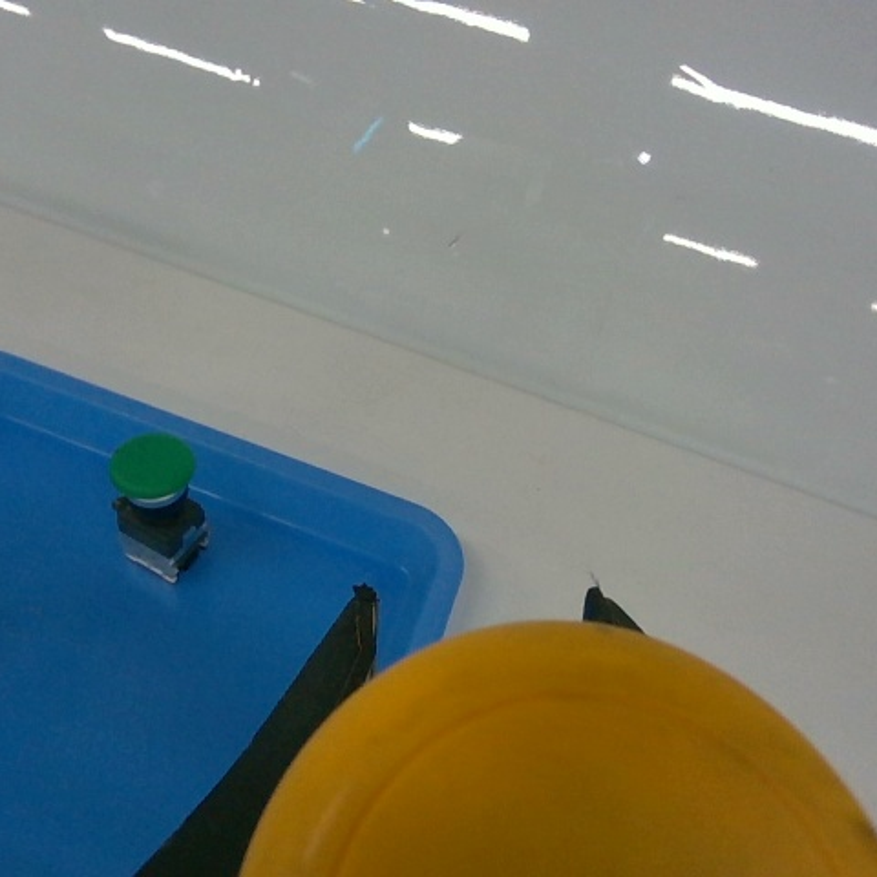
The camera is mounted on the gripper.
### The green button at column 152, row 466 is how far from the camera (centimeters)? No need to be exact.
It's roughly 33 centimeters from the lens.

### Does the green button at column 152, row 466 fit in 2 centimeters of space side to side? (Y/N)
N

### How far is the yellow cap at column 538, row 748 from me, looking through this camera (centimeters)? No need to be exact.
It's about 7 centimeters away.

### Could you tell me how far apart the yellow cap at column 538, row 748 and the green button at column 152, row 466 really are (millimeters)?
Close to 292 millimeters.

